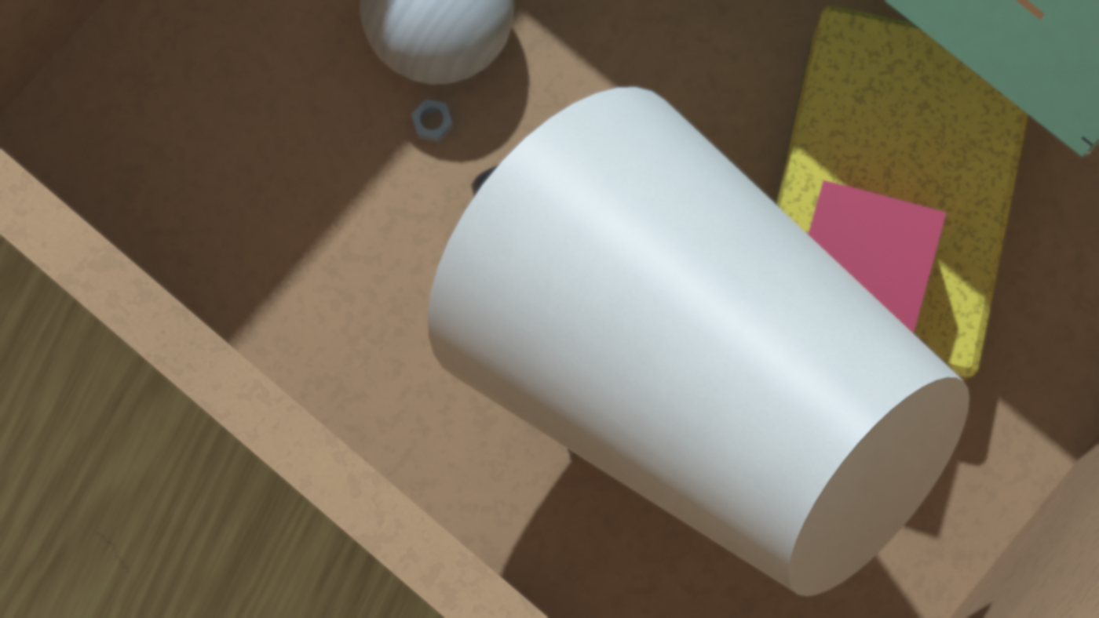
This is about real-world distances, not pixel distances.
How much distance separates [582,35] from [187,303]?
0.127 metres

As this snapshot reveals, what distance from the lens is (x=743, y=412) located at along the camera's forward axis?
1.373ft

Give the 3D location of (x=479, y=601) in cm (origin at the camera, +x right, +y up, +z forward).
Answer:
(-1.2, -5.2, 36.7)

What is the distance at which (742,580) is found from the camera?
1.746 feet

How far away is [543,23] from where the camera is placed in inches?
21.94

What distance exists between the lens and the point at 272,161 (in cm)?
55.2

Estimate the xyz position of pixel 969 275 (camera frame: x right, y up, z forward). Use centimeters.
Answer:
(10.4, 0.8, 51.5)

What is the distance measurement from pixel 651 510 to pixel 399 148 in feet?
0.383

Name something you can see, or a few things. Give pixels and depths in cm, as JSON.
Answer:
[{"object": "cup", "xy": [693, 342], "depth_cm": 42.5}]

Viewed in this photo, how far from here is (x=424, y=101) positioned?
54.9cm

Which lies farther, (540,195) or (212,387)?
(540,195)

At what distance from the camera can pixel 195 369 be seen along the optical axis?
0.374m

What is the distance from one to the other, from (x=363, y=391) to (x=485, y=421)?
0.033 meters

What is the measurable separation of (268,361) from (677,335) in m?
0.154

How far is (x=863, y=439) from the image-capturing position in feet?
1.349

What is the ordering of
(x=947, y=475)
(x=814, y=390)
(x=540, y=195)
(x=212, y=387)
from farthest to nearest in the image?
1. (x=947, y=475)
2. (x=540, y=195)
3. (x=814, y=390)
4. (x=212, y=387)

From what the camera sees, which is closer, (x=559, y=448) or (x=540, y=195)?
(x=540, y=195)

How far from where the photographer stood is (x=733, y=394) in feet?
1.377
